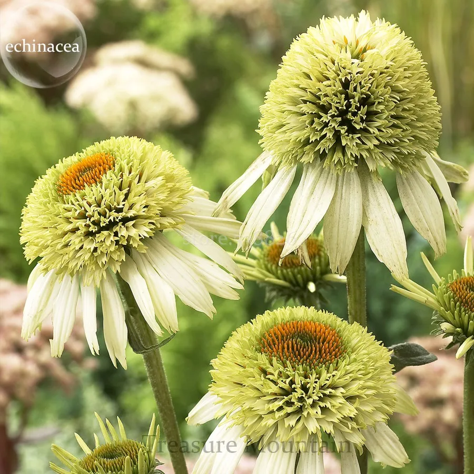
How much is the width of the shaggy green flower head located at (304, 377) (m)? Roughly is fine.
0.06 m
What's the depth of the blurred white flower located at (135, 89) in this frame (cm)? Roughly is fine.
84 cm
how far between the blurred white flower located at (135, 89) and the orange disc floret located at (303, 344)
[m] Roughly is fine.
0.59 m
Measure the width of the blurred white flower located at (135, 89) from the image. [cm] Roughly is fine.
9 cm
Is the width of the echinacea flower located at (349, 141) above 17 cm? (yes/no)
no
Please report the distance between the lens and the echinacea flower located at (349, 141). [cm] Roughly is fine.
28 cm
